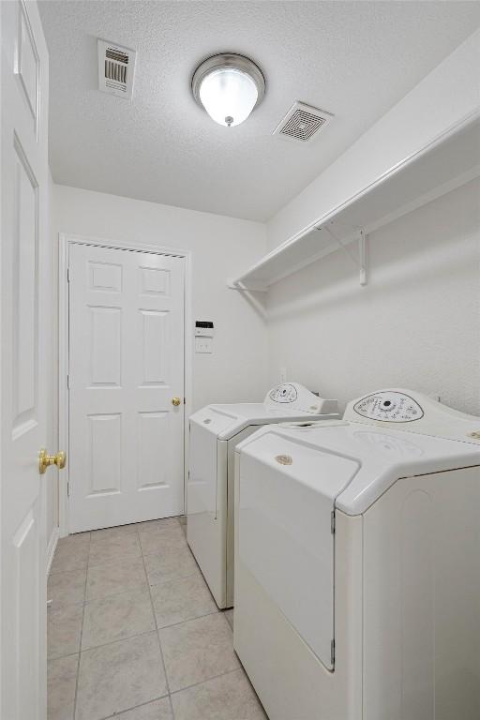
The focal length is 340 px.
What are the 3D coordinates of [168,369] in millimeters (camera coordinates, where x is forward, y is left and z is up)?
(2779, 588, -81)

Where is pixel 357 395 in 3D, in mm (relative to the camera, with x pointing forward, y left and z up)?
(1995, -693, -207)

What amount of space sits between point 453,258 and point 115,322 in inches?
87.4

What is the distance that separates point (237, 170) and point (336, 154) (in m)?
0.64

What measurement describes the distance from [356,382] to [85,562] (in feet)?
6.58

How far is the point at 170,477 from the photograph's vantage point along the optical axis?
2.76m

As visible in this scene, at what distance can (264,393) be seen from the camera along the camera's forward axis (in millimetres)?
3107

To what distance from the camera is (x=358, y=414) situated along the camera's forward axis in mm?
1599

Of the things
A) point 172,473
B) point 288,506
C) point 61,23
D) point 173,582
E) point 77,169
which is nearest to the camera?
point 288,506

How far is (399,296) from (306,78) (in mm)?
1101

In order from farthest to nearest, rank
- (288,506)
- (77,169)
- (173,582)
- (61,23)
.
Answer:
(77,169)
(173,582)
(61,23)
(288,506)

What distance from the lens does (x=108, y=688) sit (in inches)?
51.0

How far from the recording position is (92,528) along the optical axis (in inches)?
99.7

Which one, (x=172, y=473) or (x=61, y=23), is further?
(x=172, y=473)

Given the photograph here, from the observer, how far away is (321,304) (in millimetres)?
2352

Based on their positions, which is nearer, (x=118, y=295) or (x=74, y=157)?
(x=74, y=157)

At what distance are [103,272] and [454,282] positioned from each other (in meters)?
2.30

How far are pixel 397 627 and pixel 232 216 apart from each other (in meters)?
2.94

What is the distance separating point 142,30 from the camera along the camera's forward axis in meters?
1.33

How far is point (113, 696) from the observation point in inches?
49.9

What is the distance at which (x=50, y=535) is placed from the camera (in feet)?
7.18

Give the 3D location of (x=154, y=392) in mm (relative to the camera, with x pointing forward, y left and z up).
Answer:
(2730, 691, -261)

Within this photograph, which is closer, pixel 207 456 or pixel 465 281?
pixel 465 281
